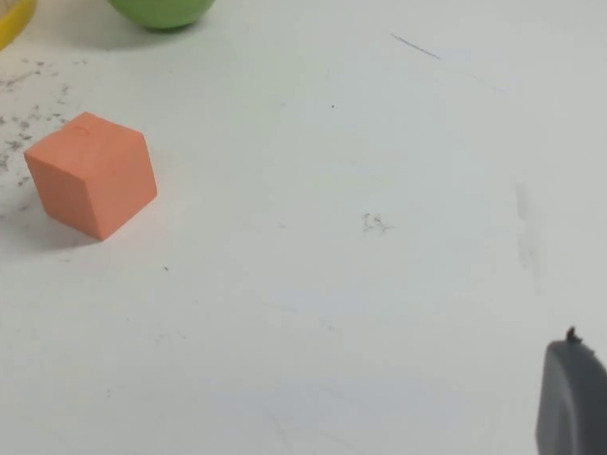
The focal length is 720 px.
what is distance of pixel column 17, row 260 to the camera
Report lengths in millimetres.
304
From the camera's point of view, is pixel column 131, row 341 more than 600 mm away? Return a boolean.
False
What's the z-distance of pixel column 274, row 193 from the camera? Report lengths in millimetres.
324
